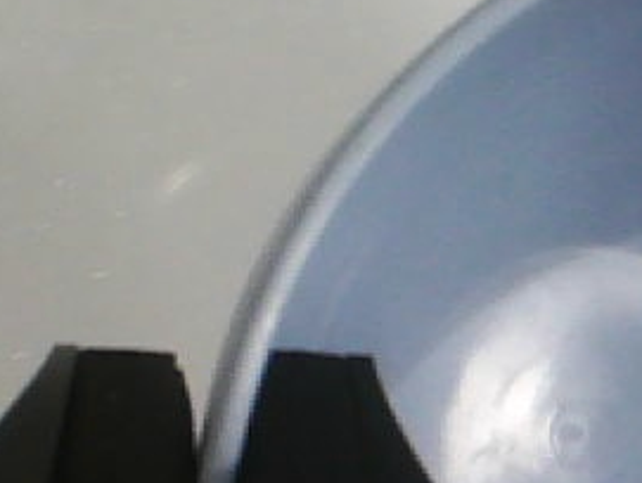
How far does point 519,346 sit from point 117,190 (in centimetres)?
8.9

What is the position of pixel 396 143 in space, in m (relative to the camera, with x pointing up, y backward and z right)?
(0.011, -0.132, 0.009)

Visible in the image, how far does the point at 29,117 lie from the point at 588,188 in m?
0.109

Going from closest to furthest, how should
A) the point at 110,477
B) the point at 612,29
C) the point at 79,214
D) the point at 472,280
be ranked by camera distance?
the point at 110,477 < the point at 612,29 < the point at 472,280 < the point at 79,214

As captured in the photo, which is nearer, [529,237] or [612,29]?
[612,29]

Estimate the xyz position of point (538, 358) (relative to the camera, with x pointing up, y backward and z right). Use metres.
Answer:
(-0.016, -0.166, 0.030)

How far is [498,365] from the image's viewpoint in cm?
16.5

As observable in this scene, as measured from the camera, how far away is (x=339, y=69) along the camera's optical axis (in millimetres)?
229

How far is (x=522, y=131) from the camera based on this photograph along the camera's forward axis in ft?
0.471

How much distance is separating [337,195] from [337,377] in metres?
0.021

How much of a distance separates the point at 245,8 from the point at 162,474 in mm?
145

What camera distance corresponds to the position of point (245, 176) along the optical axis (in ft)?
0.738

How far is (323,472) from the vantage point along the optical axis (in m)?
0.097

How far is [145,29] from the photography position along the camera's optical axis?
0.220 m

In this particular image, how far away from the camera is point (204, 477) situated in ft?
0.329

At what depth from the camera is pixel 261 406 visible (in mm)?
107

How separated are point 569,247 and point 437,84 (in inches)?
1.73

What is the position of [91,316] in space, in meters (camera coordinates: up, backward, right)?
(-0.014, -0.219, -0.044)

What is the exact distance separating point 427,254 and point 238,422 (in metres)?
0.054

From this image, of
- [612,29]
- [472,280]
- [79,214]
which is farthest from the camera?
[79,214]

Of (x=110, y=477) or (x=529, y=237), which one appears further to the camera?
(x=529, y=237)

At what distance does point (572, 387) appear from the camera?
16.7cm
